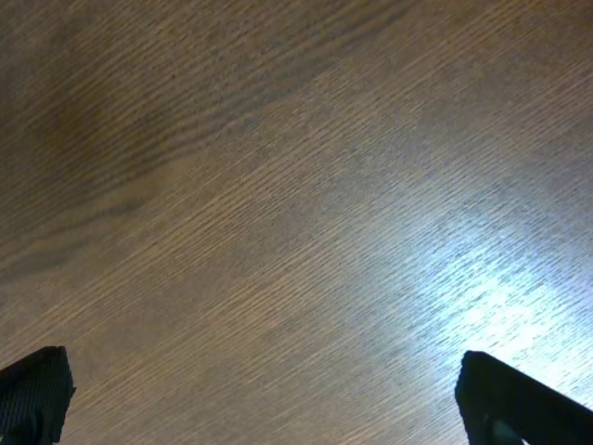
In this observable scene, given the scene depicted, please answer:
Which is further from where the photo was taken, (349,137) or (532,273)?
(532,273)

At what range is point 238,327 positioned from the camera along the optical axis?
22.6 centimetres

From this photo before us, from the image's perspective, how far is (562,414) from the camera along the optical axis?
0.068m

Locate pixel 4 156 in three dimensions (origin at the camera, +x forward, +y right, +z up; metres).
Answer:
(0.197, -0.152, 0.035)

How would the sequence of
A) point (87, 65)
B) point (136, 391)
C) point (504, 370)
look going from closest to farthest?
1. point (504, 370)
2. point (87, 65)
3. point (136, 391)

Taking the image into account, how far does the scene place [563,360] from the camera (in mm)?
252

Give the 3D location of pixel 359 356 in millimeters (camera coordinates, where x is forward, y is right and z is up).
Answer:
(237, 35, -77)

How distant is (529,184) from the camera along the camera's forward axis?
0.231 m

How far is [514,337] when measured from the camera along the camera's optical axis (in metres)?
0.246

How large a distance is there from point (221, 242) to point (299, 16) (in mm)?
122

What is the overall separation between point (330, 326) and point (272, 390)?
0.166 feet

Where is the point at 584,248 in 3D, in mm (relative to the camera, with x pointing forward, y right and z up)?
(241, 160, -15)

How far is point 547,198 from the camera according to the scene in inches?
9.18

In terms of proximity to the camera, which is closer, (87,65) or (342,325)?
(87,65)

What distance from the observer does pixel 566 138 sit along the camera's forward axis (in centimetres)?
22.8

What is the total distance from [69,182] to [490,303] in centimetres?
24.1

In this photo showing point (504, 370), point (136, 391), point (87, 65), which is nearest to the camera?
point (504, 370)

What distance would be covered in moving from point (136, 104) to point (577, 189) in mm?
241

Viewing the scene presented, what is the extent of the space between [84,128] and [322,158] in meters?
0.124

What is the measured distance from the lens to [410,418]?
247 millimetres

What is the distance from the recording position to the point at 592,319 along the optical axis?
0.249m

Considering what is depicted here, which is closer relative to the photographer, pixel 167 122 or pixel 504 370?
pixel 504 370

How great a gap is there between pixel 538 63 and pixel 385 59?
8.0 cm
